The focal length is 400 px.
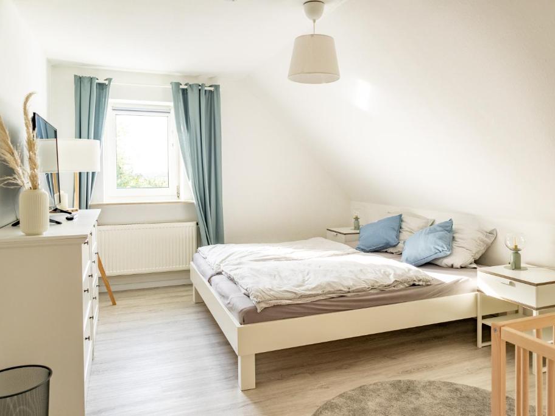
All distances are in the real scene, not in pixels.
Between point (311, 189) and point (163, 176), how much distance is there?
1.88 m

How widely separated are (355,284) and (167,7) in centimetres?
230

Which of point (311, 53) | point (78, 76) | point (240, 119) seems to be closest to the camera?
point (311, 53)

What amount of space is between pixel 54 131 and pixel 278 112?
2.60 meters

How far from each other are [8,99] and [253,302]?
1.95 m

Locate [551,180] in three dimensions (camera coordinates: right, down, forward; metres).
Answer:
(1.81, -0.18, 2.70)

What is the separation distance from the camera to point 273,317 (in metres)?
2.46

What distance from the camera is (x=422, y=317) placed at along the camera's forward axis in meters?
2.88

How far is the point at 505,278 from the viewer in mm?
2802

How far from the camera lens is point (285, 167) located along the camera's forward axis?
5.15m

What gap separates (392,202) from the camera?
467 cm

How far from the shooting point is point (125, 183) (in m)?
4.64

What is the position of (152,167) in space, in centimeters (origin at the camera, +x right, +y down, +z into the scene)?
(-148, -48, 477)

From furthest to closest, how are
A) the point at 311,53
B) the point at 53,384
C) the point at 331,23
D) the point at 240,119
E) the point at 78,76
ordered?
the point at 240,119 → the point at 78,76 → the point at 331,23 → the point at 311,53 → the point at 53,384

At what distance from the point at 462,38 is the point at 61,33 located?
3020mm

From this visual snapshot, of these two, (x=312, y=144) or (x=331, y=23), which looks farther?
(x=312, y=144)

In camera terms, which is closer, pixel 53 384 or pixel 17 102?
pixel 53 384

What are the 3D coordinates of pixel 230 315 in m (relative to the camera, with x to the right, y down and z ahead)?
(-0.30, 0.69, 2.56)

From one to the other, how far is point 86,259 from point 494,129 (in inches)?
107

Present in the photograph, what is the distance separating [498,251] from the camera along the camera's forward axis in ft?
11.5

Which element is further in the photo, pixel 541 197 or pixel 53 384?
pixel 541 197

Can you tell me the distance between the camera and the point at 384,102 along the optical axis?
333 centimetres

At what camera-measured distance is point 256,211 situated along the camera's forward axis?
5028 millimetres
